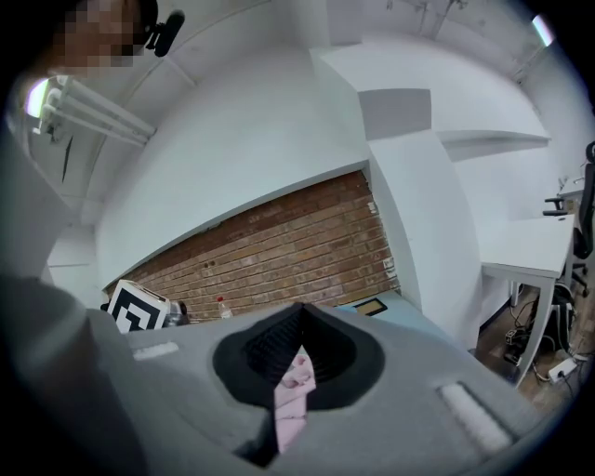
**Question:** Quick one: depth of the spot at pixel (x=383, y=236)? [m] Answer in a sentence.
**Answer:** Seen from the camera, the spot at pixel (x=383, y=236) lies at a depth of 0.684 m.

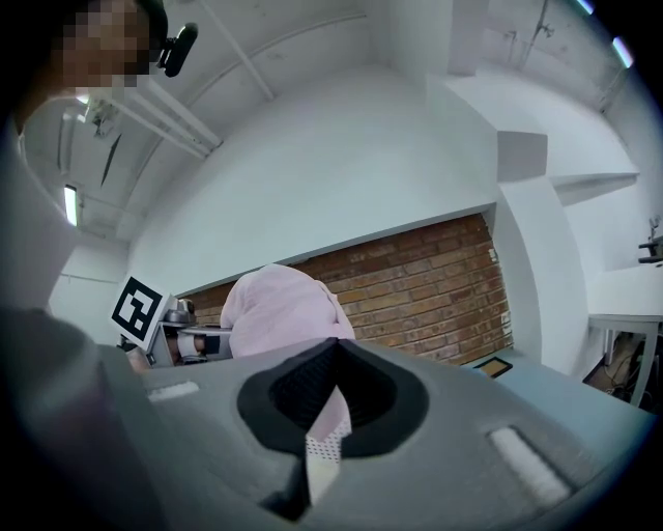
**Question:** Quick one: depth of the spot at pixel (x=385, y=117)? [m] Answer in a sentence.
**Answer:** Seen from the camera, the spot at pixel (x=385, y=117) lies at a depth of 0.677 m.

